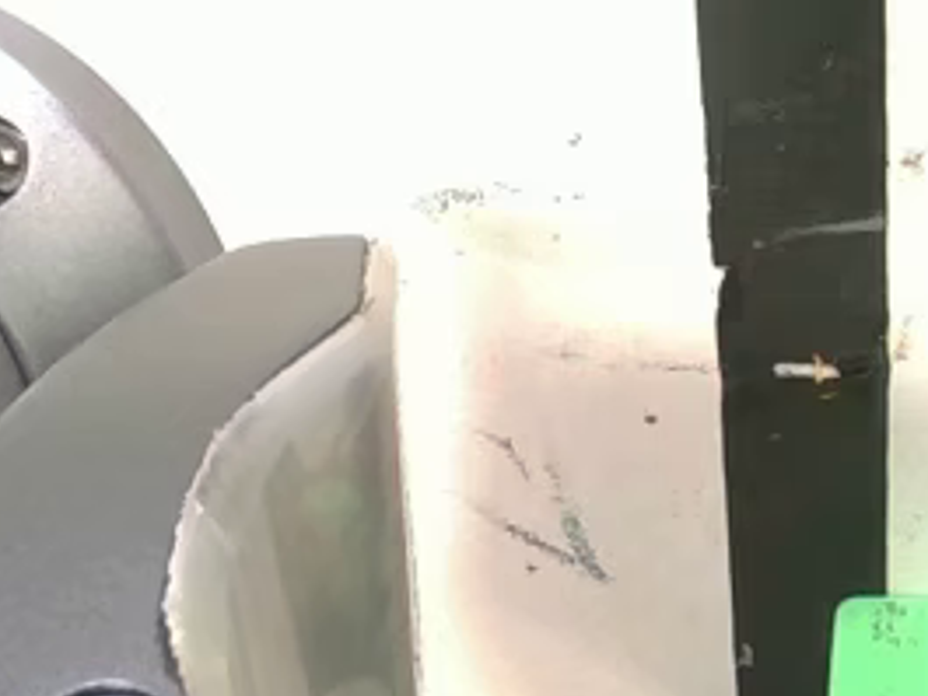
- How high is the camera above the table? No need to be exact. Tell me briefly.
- It's 6 inches up.
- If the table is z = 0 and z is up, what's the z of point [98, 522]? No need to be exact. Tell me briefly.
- It's 4 inches up.
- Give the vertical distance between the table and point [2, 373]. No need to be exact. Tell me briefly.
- It's 1 inch up.
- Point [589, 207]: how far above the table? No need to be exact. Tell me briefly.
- Its height is 0 inches.
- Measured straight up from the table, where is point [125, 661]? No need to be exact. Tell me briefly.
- Its height is 4 inches.
